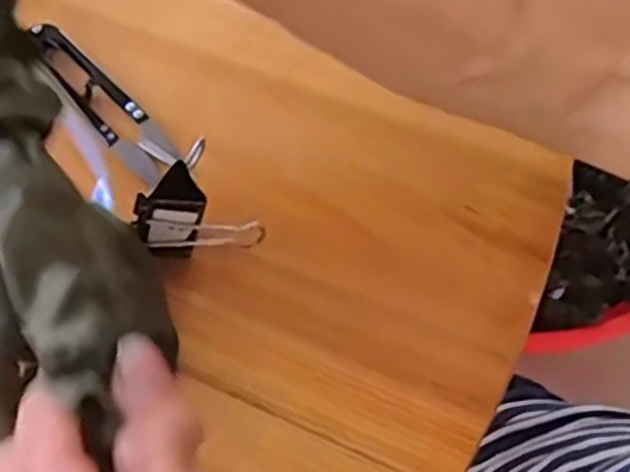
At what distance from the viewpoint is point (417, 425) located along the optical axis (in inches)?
12.10

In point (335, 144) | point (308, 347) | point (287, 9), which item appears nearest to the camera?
point (287, 9)

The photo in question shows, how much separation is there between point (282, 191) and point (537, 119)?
0.106 metres

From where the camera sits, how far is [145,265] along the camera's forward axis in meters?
0.296

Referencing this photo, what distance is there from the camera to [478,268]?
34.0 cm

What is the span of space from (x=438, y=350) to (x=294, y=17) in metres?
0.138

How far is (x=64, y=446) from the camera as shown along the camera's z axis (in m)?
0.173

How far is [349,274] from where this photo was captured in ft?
1.076

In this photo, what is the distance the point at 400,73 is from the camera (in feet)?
0.966

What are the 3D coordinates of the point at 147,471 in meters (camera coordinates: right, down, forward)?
(-0.040, 0.056, 0.179)

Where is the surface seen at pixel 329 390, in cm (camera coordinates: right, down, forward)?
(0.5, 6.1, 30.9)

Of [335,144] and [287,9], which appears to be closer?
[287,9]

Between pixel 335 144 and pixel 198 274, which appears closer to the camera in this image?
pixel 198 274

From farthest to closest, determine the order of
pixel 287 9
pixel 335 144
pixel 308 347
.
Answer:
pixel 335 144, pixel 308 347, pixel 287 9

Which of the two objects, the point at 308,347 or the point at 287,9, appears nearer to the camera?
the point at 287,9

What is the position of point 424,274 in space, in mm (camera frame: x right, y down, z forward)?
(44, 17, 335)

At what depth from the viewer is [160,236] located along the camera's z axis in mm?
307

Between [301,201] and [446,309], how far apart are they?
75mm

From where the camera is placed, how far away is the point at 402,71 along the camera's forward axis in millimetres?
294

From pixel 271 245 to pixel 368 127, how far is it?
72 mm

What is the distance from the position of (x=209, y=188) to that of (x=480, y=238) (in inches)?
4.56

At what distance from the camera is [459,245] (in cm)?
34.2

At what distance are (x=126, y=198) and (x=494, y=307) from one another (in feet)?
0.521
